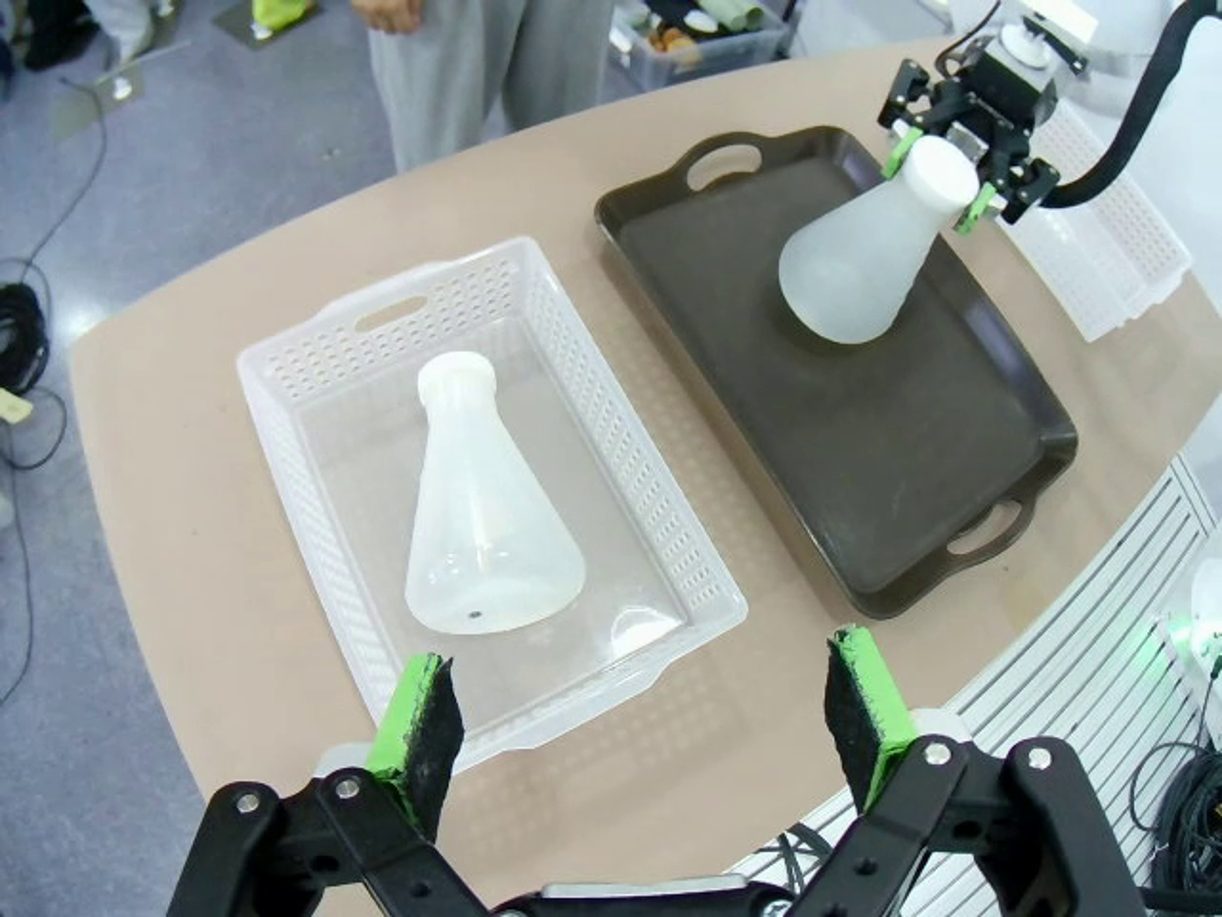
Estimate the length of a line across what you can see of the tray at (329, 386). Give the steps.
Physical size ≈ 21.1 cm
Opposite edges: (318, 588), (636, 417)
Size in the image = √((636 - 318)² + (588 - 417)²) = 361 px
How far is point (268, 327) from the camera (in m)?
0.487
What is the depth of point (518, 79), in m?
0.876
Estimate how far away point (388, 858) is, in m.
0.079
